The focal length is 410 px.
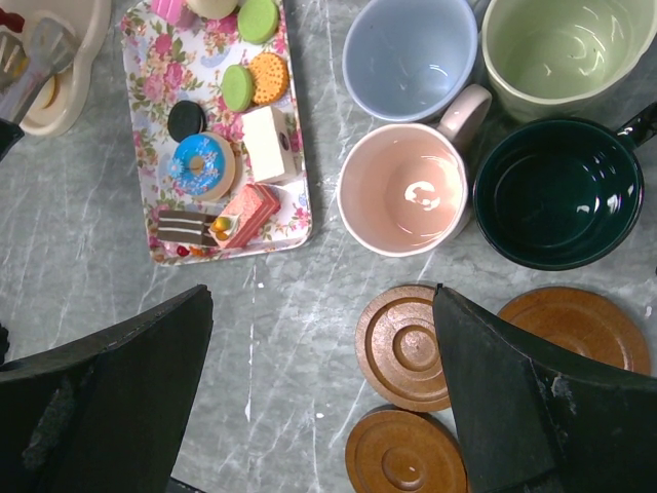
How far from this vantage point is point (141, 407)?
9.6 cm

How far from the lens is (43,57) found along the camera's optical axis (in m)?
0.474

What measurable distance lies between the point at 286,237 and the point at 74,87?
13.89 inches

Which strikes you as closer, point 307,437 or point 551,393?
point 551,393

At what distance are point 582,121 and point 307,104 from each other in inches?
9.52

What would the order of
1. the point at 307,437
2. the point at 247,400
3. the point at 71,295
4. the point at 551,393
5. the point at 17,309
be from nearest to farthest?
the point at 551,393 → the point at 307,437 → the point at 247,400 → the point at 71,295 → the point at 17,309

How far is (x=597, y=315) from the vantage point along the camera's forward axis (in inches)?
11.36

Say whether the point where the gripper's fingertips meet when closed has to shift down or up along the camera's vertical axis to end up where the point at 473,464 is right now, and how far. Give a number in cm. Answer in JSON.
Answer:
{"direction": "down", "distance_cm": 3.9}

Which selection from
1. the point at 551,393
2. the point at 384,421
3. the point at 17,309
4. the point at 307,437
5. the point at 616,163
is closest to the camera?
the point at 551,393

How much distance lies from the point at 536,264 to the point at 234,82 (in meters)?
0.317

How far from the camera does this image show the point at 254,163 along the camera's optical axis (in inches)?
14.86

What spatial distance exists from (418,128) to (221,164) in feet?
0.706

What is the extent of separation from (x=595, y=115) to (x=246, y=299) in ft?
1.148

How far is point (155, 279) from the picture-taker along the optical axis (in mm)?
482

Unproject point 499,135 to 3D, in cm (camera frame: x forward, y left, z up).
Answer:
(31.6, -12.8, 8.6)

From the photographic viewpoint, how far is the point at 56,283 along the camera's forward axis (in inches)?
22.14

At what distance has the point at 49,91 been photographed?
52.5 cm

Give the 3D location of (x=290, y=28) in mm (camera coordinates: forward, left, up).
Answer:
(390, 45, 210)

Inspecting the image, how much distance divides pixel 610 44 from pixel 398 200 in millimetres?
183

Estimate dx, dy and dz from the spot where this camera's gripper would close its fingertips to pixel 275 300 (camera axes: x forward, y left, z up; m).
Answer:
(0.264, 0.057, -0.039)

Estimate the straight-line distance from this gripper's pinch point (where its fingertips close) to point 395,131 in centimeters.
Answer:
15.9

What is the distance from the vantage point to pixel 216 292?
44.4 centimetres

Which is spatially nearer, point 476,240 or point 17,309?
point 476,240

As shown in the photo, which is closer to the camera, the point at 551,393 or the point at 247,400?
the point at 551,393

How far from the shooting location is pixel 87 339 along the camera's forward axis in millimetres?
94

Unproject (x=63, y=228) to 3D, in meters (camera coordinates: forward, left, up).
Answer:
(0.549, 0.375, 0.022)

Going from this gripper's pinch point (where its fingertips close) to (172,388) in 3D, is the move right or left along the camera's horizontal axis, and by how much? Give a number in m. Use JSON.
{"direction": "left", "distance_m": 0.041}
